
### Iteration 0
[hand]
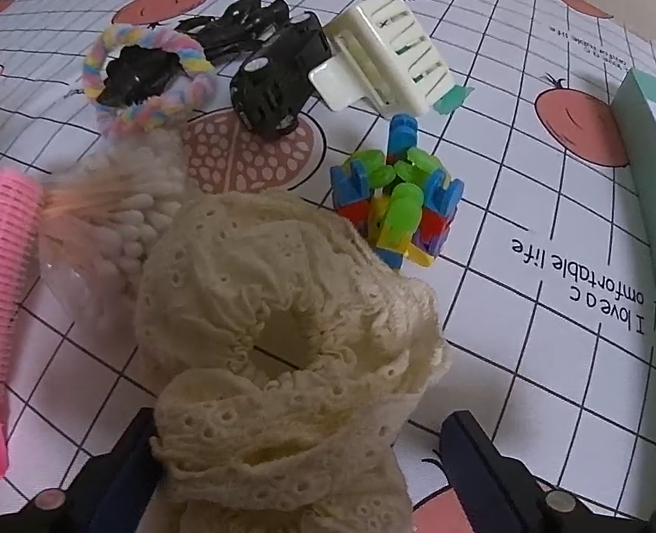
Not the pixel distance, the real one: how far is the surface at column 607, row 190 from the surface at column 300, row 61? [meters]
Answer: 0.151 m
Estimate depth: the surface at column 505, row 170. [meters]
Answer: 0.169 m

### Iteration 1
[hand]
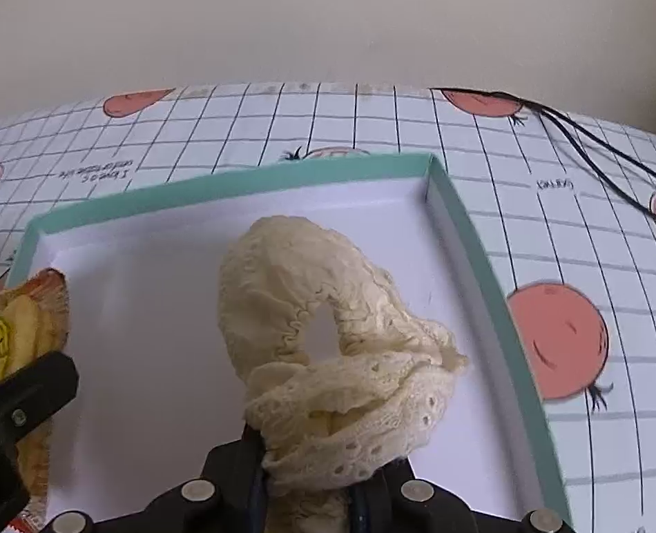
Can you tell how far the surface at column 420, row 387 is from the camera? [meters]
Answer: 0.090 m
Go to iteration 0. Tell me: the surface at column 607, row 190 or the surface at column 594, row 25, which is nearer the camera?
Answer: the surface at column 607, row 190
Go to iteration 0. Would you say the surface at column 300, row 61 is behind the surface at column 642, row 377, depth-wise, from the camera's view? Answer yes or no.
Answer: yes

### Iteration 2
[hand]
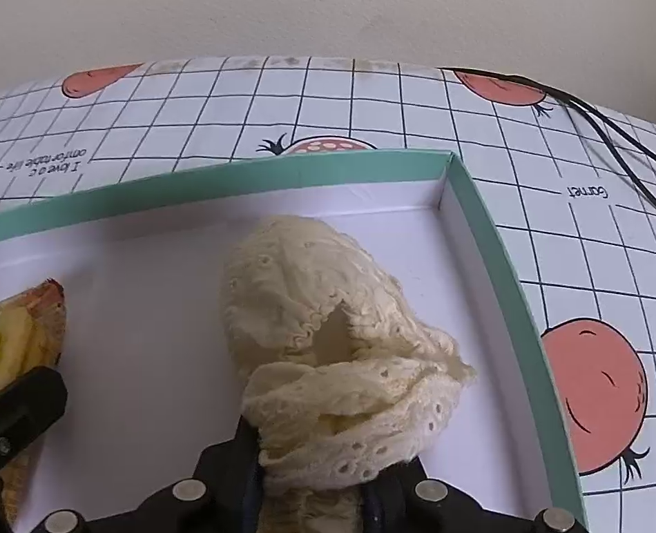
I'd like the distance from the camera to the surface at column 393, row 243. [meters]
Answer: 0.171 m
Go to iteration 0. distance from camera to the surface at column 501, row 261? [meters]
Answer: 0.147 m

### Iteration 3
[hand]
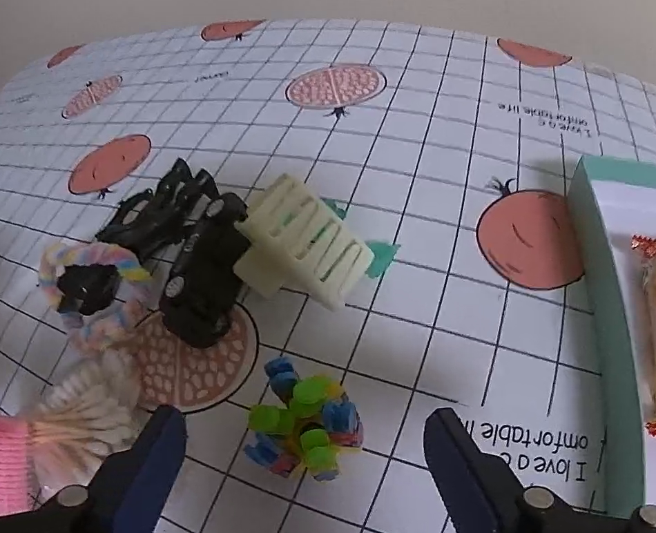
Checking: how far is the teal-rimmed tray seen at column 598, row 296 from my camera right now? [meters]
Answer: 0.162 m

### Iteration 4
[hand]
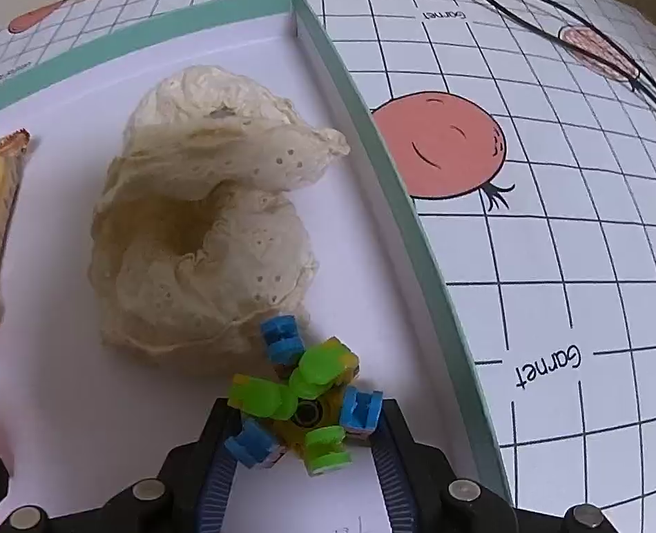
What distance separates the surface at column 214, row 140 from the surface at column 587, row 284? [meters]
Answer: 0.145 m
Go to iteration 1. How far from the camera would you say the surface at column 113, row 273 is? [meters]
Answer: 0.204 m

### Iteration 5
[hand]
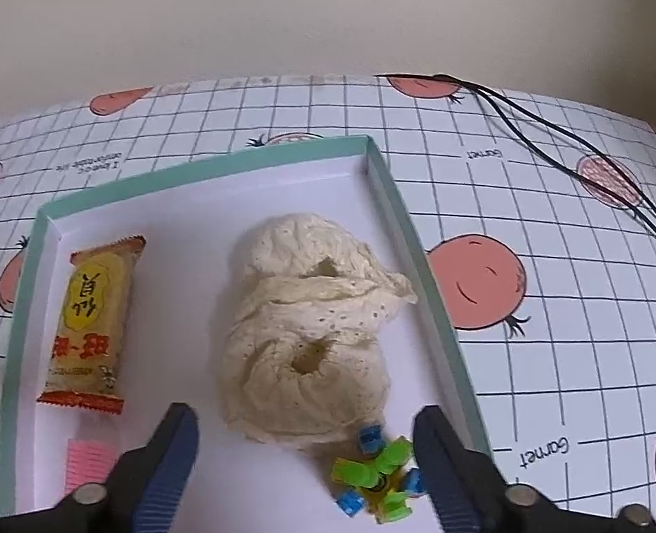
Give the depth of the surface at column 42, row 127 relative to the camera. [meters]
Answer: 0.348 m
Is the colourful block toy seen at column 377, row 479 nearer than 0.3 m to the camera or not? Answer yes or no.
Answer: yes
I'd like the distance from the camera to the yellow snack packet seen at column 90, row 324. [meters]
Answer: 0.189 m
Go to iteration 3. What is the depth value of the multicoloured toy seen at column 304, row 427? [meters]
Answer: 0.123 m
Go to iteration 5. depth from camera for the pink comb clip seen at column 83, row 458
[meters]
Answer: 0.155 m
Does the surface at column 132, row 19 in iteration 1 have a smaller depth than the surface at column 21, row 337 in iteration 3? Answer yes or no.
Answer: no
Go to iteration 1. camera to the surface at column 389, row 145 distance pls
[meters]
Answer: 0.266 m
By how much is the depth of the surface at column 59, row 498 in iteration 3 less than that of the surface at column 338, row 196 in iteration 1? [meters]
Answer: 0.158 m
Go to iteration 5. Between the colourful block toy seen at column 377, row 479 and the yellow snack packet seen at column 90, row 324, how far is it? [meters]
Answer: 0.155 m
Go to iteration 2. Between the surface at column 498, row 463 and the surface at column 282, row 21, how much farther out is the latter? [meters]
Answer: 0.171 m
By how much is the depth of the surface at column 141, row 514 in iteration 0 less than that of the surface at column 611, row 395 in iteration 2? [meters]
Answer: 0.059 m
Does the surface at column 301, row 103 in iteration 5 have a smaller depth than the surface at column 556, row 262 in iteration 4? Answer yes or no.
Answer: no
